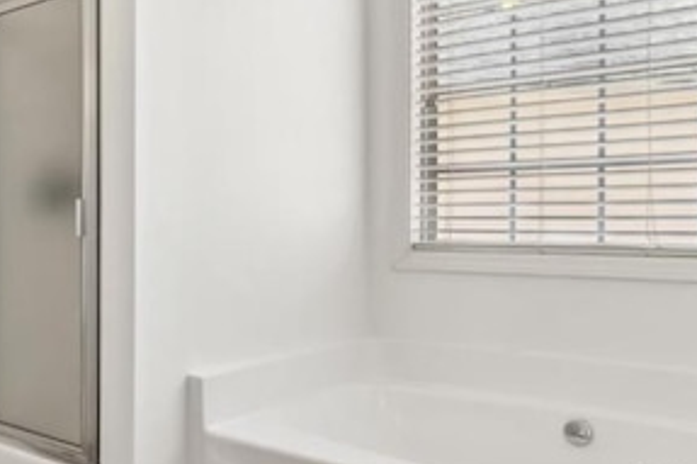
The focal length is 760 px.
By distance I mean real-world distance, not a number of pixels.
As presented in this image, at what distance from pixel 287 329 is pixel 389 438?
1.62 ft

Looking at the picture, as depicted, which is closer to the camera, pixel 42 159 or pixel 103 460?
pixel 103 460

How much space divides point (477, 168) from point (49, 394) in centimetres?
171

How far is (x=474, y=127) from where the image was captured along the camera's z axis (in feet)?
9.10

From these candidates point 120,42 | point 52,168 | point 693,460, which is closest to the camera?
point 120,42

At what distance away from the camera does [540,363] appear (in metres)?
2.56

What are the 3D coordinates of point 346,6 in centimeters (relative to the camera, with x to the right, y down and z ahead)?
(-3, -79, 277)

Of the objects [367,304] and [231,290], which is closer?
[231,290]

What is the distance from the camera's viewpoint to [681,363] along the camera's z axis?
2406mm

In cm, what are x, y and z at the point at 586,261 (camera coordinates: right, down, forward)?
(70, 9, 254)

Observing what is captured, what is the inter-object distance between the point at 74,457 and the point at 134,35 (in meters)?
1.52

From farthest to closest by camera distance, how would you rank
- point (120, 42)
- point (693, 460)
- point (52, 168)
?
1. point (52, 168)
2. point (693, 460)
3. point (120, 42)

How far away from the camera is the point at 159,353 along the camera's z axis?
1.92 metres

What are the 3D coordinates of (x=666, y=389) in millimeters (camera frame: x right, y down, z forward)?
(870, 453, 2397)

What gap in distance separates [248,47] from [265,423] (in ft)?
3.58

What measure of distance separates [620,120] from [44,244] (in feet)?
6.38

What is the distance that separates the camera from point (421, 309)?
280 centimetres

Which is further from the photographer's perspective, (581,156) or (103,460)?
(581,156)

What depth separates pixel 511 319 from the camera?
265 cm

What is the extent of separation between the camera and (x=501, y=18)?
2721 millimetres

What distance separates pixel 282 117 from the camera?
2.41 m

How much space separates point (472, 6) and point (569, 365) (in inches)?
48.2

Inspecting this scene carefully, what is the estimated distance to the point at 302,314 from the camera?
249 cm
